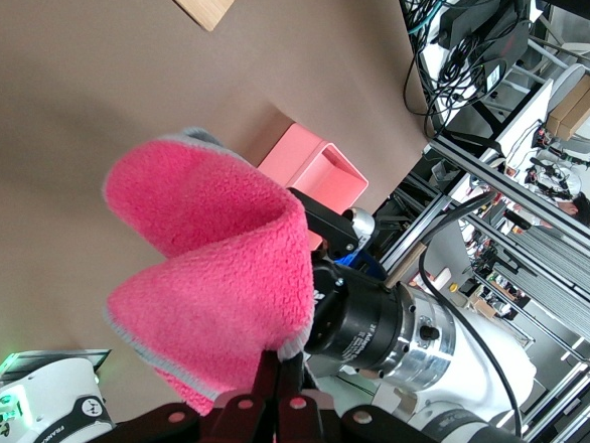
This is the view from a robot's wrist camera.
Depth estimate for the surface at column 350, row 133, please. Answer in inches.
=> Approx. 36.6 in.
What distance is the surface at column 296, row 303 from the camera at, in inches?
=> Approx. 6.3 in.
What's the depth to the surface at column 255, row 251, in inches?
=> Approx. 6.4 in.
